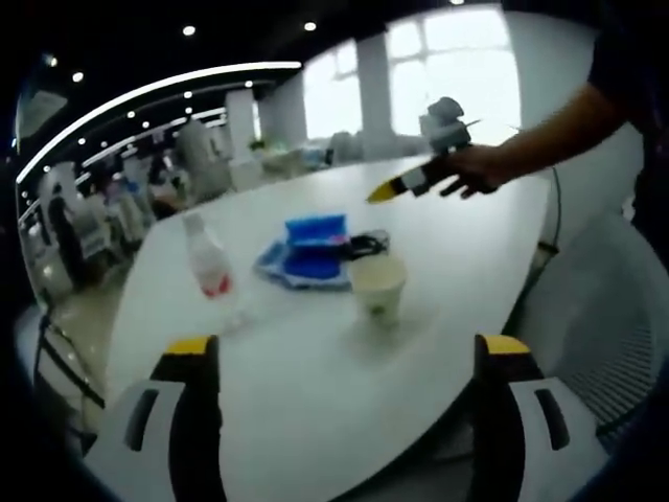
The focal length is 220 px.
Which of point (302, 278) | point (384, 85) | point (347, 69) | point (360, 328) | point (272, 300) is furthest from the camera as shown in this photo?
point (347, 69)

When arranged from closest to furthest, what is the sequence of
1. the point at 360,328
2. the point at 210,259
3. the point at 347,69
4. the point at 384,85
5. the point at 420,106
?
the point at 210,259, the point at 360,328, the point at 420,106, the point at 384,85, the point at 347,69

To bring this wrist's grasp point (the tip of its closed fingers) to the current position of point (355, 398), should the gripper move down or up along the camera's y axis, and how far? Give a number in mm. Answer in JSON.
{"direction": "down", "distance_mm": 112}

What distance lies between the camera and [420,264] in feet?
1.327

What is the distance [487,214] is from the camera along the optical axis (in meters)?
0.585

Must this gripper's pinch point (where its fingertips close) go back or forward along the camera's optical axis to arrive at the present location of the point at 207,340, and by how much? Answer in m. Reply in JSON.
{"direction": "back", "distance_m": 0.041}

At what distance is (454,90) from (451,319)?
2.718 m

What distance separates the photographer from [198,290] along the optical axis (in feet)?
1.209

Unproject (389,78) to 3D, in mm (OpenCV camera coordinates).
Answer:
(642, -2330, 2406)

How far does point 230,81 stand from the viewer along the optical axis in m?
3.505

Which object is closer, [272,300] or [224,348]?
[224,348]

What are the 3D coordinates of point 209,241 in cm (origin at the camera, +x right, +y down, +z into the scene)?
(-17.1, -0.6, 24.6)

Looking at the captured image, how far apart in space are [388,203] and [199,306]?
61.1 centimetres

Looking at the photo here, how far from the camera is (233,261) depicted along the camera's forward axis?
1.495ft

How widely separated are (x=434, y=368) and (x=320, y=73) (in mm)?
4747

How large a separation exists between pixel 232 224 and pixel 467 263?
67.1cm

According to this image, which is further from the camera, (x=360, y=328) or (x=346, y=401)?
(x=360, y=328)

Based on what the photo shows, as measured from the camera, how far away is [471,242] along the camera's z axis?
0.454 metres

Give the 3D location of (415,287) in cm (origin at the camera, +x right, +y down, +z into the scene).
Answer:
(11.9, 6.8, 34.9)

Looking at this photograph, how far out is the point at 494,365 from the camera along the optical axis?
67 millimetres

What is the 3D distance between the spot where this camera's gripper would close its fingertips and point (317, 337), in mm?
172

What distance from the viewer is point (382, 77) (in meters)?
2.473

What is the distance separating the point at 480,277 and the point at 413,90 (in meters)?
2.889

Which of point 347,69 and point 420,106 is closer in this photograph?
point 420,106

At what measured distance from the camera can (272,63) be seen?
3.063 meters

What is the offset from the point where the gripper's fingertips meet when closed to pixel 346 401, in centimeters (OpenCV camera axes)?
(0.6, 11.4, 7.0)
